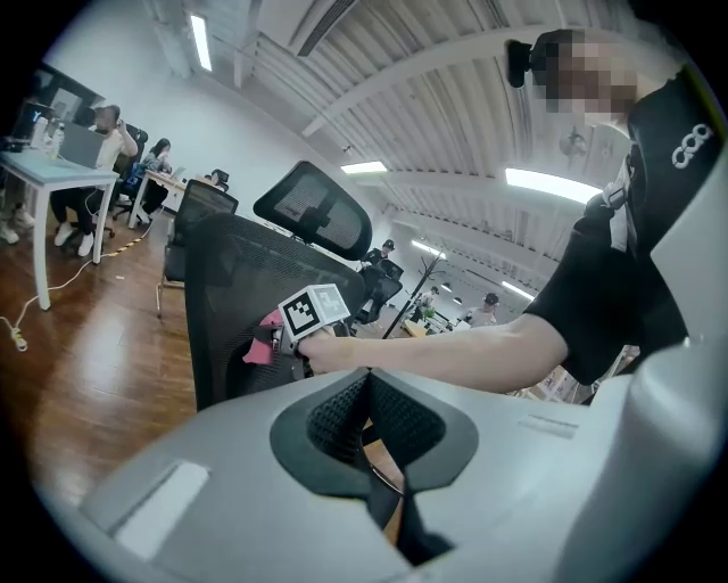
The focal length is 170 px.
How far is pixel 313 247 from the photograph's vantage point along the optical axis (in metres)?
0.465

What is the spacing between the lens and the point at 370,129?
2.201m

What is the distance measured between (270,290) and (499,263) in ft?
16.811

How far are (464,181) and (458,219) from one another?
4.819 feet

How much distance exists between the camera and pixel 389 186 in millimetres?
3335

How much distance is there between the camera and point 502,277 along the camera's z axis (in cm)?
398.1

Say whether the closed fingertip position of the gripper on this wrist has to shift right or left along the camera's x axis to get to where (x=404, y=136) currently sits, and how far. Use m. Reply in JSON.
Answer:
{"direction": "right", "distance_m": 0.553}

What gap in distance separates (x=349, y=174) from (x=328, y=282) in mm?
4275

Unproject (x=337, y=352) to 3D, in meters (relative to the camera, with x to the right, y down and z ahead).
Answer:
(-0.040, 0.090, 0.227)

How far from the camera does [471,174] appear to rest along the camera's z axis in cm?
200.2

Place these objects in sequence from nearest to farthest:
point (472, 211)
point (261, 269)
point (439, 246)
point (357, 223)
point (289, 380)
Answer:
point (261, 269) < point (289, 380) < point (357, 223) < point (472, 211) < point (439, 246)

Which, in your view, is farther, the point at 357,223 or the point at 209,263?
the point at 357,223

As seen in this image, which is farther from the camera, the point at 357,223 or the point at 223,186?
the point at 223,186

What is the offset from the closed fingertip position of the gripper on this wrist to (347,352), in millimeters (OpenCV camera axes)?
(-34, 36, 116)

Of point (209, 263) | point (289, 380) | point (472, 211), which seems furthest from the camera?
point (472, 211)

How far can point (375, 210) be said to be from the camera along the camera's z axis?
461.8 cm

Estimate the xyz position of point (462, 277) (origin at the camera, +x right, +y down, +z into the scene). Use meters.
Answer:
(2.969, -0.316, 4.911)

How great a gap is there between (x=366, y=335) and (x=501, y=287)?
4.023m

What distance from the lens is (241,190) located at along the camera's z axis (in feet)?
8.497

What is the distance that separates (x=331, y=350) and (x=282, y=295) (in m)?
0.225

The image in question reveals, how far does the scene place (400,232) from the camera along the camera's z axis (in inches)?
200.20

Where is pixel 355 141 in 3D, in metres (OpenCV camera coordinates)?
(-0.211, -2.799, 2.710)

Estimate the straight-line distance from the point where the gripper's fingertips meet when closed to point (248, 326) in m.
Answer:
0.337

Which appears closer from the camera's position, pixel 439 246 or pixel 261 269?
pixel 261 269

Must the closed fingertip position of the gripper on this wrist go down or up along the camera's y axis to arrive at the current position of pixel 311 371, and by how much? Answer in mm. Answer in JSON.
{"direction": "down", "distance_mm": 88}

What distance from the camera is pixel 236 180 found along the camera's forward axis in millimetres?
2448

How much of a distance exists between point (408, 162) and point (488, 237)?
7.212 feet
